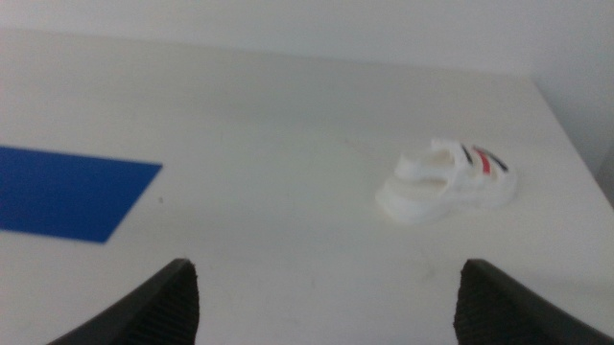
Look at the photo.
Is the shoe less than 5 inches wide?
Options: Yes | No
Yes
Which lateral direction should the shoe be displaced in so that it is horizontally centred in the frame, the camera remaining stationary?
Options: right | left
left
